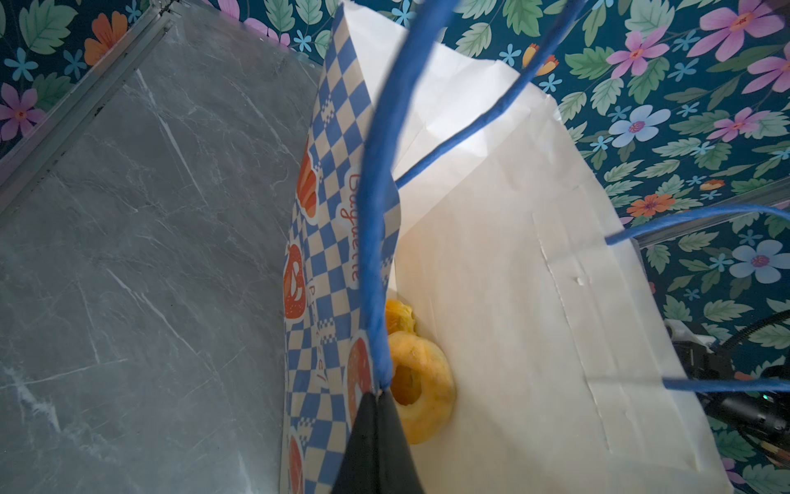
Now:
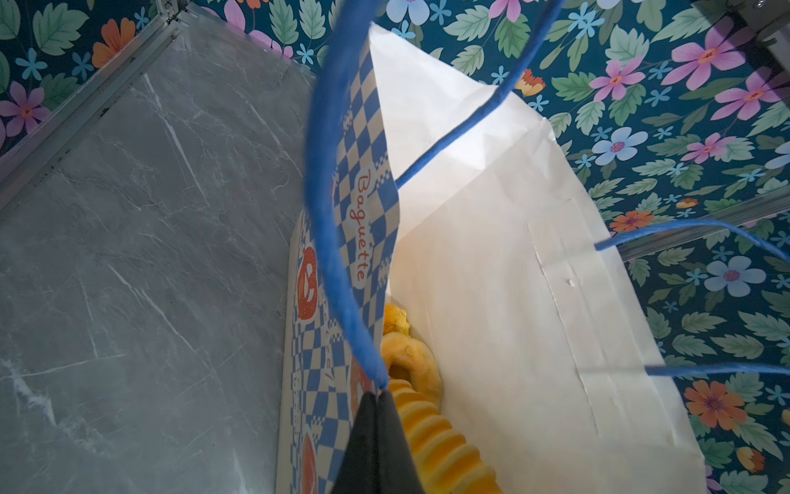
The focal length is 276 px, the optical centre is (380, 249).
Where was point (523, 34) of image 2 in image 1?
[533, 8]
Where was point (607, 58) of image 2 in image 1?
[627, 30]
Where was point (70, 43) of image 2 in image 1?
[60, 40]
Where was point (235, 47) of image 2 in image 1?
[230, 37]
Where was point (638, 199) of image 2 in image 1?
[658, 182]
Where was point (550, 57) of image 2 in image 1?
[563, 32]
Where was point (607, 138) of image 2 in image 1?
[626, 118]
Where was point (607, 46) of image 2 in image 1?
[626, 16]
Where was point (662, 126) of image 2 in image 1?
[686, 102]
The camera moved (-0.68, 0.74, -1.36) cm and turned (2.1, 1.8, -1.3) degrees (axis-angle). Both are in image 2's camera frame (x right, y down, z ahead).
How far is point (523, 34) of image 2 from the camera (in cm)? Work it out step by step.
Match in image 1: (533, 8)
Lens distortion: small, but non-square pixels can throw off triangulation
Depth by eye: about 44.3 cm
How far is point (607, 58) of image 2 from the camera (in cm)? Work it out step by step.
Match in image 1: (627, 30)
Lens distortion: small, but non-square pixels can throw off triangulation
Depth by eye: about 44.7 cm
